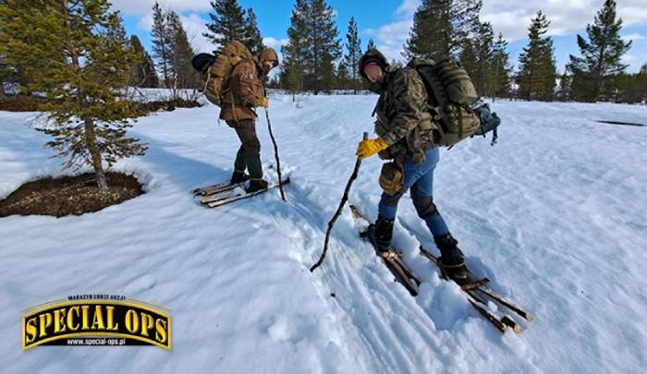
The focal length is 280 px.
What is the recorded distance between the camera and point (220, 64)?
14.0ft

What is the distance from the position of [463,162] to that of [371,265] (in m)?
4.17

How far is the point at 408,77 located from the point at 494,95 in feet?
122

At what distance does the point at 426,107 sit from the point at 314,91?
37.2 metres

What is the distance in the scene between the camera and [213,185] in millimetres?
5297

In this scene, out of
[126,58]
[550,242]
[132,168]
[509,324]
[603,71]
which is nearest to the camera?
[509,324]

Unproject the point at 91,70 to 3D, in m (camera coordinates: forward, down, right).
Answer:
(4.49, -1.90, -3.79)

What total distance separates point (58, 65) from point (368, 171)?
18.0 feet

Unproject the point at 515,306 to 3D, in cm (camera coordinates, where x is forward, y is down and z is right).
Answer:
(243, 105, 169)

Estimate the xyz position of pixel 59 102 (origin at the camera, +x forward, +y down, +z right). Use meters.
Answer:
(4.41, -1.36, -4.23)

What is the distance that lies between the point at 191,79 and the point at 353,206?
31515 millimetres

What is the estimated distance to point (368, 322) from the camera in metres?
2.38

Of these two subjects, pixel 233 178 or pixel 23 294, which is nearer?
pixel 23 294

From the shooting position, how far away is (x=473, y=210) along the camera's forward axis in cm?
411

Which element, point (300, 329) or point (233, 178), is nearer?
point (300, 329)

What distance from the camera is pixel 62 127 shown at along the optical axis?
445 centimetres

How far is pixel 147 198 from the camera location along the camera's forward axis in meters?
4.82

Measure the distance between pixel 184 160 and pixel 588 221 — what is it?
311 inches

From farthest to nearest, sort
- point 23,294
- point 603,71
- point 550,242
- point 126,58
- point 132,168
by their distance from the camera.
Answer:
point 603,71, point 132,168, point 126,58, point 550,242, point 23,294

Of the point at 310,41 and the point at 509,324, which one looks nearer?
the point at 509,324

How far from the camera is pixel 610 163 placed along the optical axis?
500 centimetres

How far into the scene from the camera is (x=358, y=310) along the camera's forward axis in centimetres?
250

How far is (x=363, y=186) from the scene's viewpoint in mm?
5121
